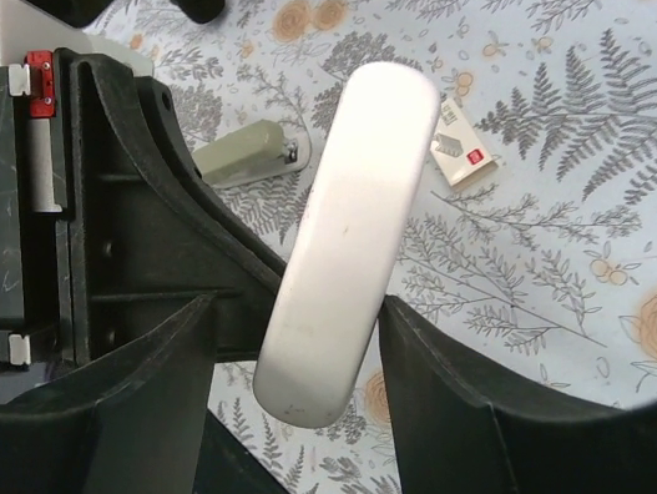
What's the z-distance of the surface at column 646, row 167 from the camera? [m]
0.275 m
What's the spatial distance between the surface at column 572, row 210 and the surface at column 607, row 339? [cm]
7.5 cm
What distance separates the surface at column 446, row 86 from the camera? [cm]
34.3 cm
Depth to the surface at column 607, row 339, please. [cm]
27.4 cm
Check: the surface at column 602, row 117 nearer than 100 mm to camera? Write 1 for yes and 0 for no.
0
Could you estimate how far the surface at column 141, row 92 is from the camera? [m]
0.177 m
